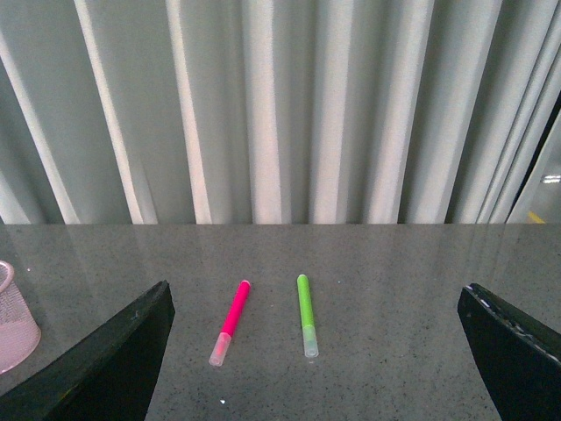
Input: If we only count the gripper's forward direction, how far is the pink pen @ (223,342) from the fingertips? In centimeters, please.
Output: 20.4 centimeters from the fingertips.
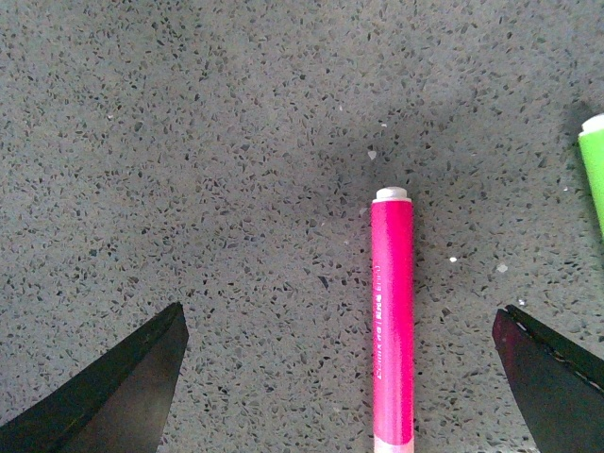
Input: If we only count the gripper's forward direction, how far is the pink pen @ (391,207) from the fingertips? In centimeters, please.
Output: 5.0 centimeters from the fingertips.
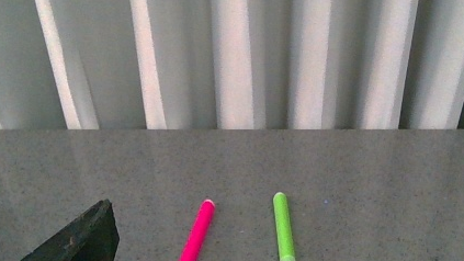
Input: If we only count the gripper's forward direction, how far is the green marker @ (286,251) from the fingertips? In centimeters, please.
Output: 23.3 centimeters from the fingertips.
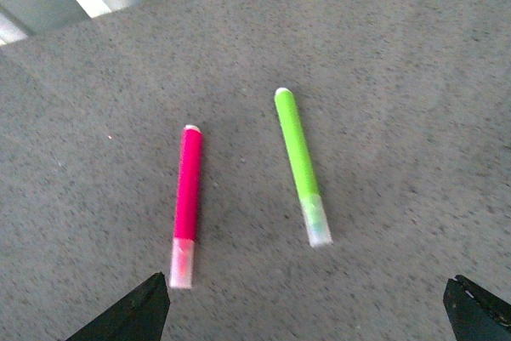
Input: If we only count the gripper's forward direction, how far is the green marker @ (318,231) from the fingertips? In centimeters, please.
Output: 12.3 centimeters from the fingertips.
